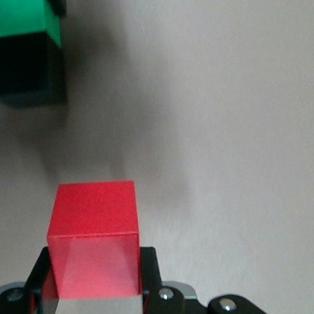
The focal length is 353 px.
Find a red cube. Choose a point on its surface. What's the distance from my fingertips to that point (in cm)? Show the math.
Where the fingertips would meet: at (99, 265), depth ≈ 16.4 cm
Red cube: at (94, 236), depth ≈ 12.7 cm
Forward = object depth − fingertip depth = 12.7 − 16.4 = -3.7 cm
Right of the fingertips ≈ 0.1 cm
Down from the fingertips ≈ -2.4 cm
Distance = √(forward² + right² + down²) = √((-3.7)² + 0.1² + (-2.4)²) = 4.4 cm
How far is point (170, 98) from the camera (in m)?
0.227
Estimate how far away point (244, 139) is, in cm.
22.5
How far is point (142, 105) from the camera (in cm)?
22.8
